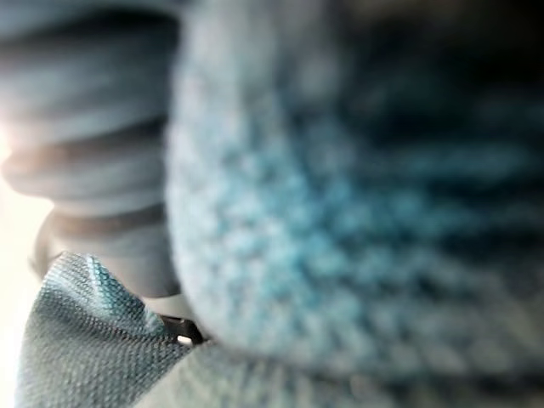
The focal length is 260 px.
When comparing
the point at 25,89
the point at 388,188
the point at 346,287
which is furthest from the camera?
the point at 388,188

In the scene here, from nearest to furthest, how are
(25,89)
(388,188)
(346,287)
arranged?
(25,89) → (346,287) → (388,188)

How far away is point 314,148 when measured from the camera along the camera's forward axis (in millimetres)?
77

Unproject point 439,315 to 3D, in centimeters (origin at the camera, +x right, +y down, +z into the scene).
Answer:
(4.3, 2.5, 6.3)

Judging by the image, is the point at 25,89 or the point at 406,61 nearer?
the point at 25,89

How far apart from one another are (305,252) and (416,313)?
1.35 inches

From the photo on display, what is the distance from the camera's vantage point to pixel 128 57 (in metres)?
0.04

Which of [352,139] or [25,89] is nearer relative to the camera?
[25,89]

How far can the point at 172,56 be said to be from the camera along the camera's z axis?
1.83 inches

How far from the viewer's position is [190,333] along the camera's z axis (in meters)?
0.08

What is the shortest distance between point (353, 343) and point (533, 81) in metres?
0.09

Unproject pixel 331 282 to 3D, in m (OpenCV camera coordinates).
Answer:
(0.019, 0.019, 0.073)

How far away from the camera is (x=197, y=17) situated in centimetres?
6.2

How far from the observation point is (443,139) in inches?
3.45

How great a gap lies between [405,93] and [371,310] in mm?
71

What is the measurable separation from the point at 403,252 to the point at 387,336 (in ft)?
0.09

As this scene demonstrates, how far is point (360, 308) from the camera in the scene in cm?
6.7

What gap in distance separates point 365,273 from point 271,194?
1.69 inches

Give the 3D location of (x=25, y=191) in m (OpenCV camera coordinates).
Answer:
(-0.056, -0.005, 0.059)

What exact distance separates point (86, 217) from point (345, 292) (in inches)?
2.74

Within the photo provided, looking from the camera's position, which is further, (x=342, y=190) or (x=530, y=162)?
(x=342, y=190)

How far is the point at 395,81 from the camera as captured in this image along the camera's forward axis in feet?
0.28

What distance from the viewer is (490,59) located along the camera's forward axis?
0.08 metres
